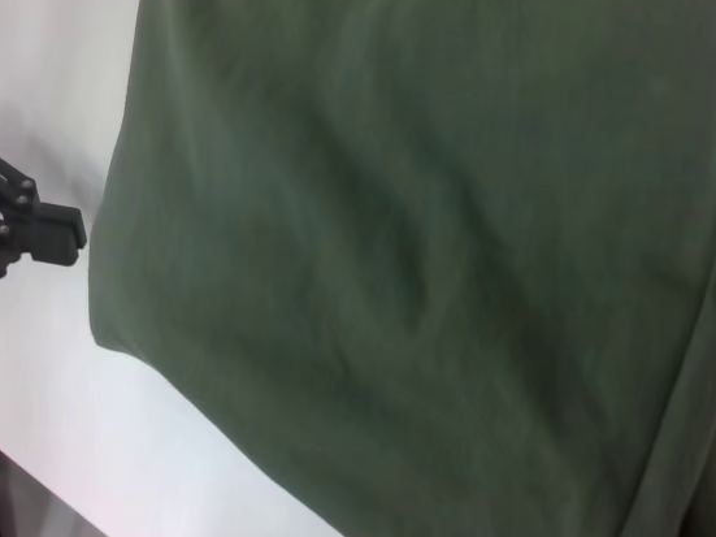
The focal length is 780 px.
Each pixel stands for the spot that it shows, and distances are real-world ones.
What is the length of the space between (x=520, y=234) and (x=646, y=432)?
62 millimetres

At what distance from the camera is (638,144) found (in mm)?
205

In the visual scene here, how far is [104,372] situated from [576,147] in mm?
247

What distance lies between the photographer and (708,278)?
7.76 inches

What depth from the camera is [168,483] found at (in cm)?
34.1

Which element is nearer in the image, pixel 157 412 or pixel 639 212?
pixel 639 212

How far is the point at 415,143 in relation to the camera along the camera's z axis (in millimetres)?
239

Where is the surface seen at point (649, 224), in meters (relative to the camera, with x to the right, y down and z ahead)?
(0.076, -0.011, 0.204)

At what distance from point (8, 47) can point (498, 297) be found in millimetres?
307

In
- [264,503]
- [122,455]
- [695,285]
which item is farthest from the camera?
[122,455]

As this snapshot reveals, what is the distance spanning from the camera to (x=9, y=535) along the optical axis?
80.6 cm

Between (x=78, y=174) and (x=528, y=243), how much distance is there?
24.0 centimetres

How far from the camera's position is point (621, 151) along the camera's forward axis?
20.7cm

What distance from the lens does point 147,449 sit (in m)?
0.349

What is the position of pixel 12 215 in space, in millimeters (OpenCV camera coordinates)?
(-132, -20, 309)

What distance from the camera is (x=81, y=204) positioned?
0.376m

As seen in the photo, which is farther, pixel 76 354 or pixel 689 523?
pixel 76 354

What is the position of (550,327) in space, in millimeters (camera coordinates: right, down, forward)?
(53, 16, 216)

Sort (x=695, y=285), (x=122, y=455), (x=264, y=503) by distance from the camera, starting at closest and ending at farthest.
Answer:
(x=695, y=285) → (x=264, y=503) → (x=122, y=455)

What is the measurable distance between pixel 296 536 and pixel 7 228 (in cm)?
15.9

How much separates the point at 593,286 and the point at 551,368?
0.98 inches

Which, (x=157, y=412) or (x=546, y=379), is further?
(x=157, y=412)

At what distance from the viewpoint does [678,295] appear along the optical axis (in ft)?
0.656
